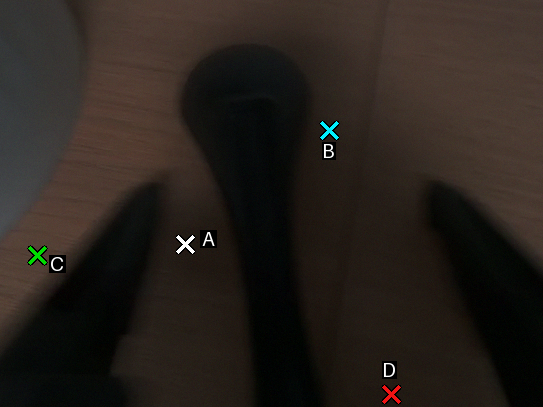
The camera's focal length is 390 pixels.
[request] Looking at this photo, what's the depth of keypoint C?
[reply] The camera is 5.3 in from keypoint C.
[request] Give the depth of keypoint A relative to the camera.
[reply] I'd say 5.1 in.
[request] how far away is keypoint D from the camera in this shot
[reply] Somewhere near 4.6 in.
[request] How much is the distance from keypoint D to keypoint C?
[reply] Looks like 4.9 in.
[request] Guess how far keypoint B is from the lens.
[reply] Somewhere near 5.7 in.
